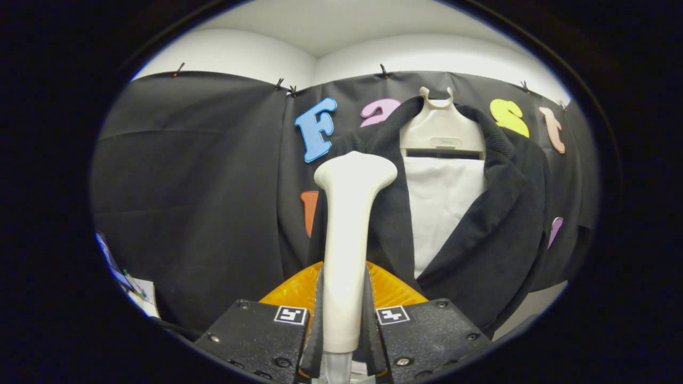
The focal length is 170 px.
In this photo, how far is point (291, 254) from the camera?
0.820 metres

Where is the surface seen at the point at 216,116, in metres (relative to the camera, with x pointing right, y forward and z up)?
(-0.582, 0.515, 0.402)

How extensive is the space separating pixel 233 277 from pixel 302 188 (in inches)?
24.34

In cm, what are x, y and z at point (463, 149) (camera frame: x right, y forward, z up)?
(16.6, 19.4, 7.4)

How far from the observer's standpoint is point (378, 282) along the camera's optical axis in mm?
98

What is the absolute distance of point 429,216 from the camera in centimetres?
20.5

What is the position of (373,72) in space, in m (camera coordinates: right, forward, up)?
(0.155, 0.734, 0.815)

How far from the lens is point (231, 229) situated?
61.3 cm

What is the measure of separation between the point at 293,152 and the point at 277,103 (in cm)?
36.9

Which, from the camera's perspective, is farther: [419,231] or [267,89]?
[267,89]

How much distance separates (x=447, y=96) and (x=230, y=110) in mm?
977

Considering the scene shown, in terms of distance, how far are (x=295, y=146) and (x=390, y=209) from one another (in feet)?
2.583

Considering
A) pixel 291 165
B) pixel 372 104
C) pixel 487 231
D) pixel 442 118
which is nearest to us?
pixel 487 231

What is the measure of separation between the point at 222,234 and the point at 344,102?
2.994ft

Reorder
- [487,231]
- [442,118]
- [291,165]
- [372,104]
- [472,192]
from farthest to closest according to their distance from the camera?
[291,165], [372,104], [442,118], [472,192], [487,231]

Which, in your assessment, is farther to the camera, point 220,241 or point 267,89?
point 267,89

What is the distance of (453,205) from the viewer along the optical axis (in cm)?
19.0

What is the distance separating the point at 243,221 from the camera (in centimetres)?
66.4

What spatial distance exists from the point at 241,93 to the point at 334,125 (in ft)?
1.802

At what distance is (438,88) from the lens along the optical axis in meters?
0.526

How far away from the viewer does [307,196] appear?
2.467ft

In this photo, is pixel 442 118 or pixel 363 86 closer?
pixel 442 118

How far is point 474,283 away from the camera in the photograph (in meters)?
0.151
